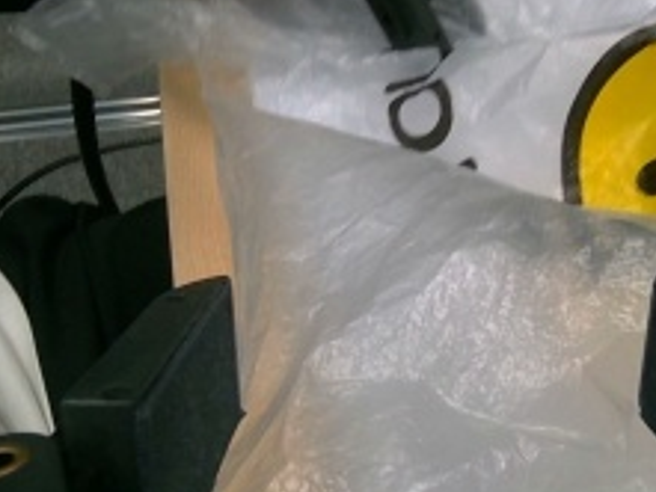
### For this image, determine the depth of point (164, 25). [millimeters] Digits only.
284

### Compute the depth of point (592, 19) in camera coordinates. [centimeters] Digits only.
29.2

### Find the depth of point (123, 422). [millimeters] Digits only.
69

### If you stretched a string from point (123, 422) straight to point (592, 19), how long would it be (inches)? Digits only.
11.5

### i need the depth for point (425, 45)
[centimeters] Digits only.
27.4

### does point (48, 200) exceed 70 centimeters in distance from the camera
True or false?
False.

